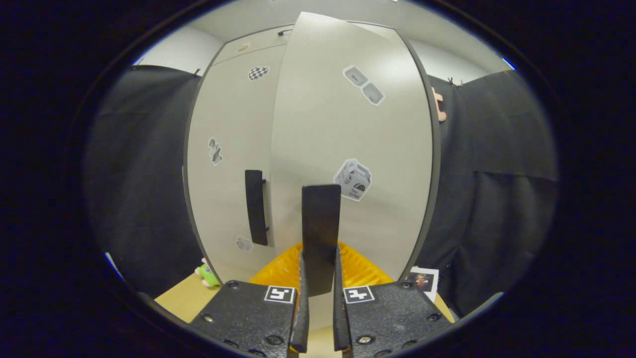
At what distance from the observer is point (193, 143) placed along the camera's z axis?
0.609ft

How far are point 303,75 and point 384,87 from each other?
103 mm

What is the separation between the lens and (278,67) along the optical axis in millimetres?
152

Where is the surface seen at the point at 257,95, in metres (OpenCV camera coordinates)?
(-0.078, -0.126, 0.163)

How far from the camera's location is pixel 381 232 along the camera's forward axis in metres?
0.190

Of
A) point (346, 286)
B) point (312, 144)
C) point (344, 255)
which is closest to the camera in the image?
point (346, 286)

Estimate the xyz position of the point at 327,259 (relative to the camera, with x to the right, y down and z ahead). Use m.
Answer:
(0.008, 0.084, 0.139)

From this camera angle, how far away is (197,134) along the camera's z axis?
182mm

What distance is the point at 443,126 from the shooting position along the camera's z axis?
491 mm

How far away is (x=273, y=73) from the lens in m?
0.155

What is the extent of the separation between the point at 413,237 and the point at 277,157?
0.224 meters

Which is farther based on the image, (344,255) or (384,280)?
(344,255)

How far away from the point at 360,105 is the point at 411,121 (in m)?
0.072

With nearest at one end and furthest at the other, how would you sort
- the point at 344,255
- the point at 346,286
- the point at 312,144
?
the point at 346,286
the point at 344,255
the point at 312,144

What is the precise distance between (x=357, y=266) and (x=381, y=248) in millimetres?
110

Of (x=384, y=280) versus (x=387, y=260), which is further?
(x=387, y=260)

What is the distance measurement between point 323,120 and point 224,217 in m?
0.201

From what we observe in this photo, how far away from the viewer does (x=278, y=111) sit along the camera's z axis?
0.160 metres

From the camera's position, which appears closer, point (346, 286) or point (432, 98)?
point (346, 286)

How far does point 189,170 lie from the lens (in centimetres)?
19.6

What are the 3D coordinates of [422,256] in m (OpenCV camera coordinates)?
(0.505, 0.410, 0.580)

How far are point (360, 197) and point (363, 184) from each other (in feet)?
0.057

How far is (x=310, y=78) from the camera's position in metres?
0.153
